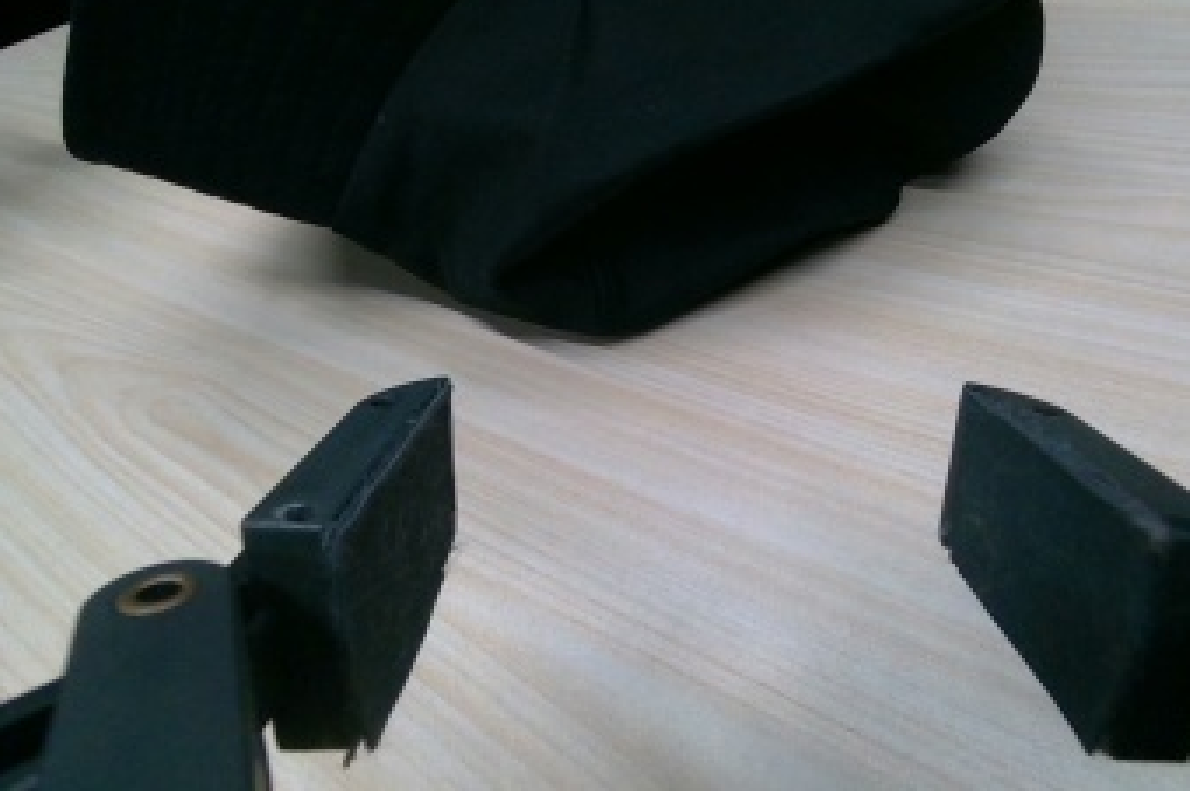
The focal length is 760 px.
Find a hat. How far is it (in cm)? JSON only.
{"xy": [586, 124], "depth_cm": 18.0}
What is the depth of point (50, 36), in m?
0.588
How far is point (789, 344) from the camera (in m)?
0.198
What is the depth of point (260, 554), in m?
0.065
